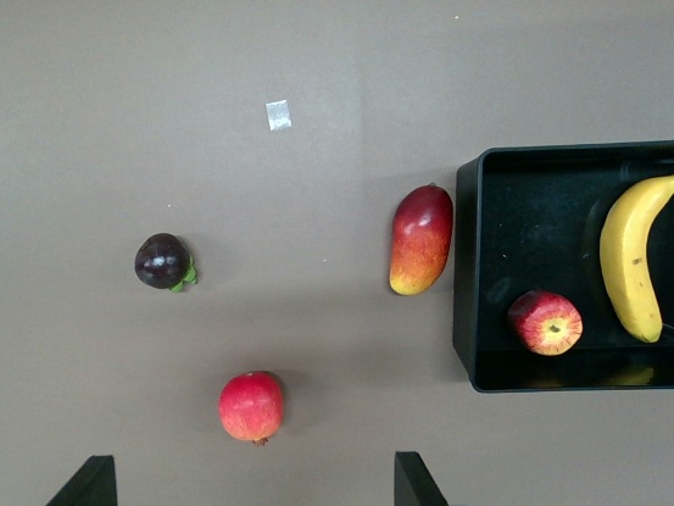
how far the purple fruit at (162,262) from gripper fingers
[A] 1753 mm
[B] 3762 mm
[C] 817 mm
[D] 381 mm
D
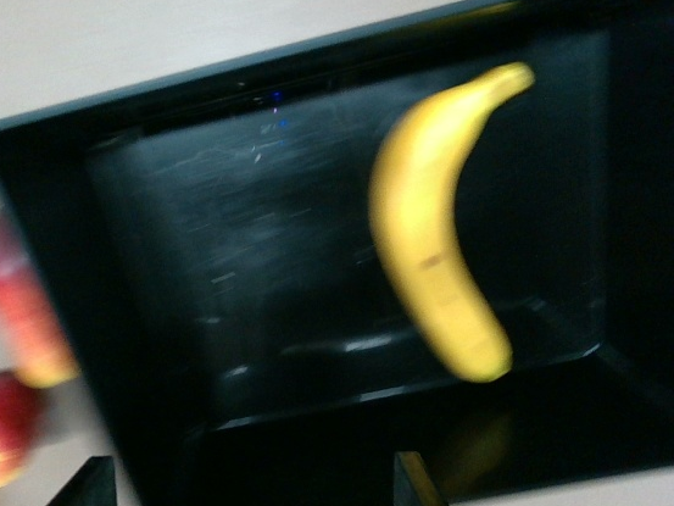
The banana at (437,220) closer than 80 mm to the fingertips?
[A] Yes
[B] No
B
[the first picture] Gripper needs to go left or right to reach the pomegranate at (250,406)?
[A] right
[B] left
B
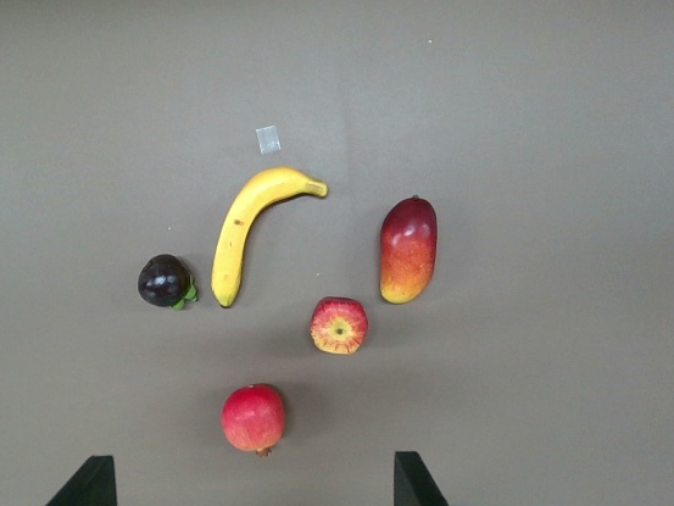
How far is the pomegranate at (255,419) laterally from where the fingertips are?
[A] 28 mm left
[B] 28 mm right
A
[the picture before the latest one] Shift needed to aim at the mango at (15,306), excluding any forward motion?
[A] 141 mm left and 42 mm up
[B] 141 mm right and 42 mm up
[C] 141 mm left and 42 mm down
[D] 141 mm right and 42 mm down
A
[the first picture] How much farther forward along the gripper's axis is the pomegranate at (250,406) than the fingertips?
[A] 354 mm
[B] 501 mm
A
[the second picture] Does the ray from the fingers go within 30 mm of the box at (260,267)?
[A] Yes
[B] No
B
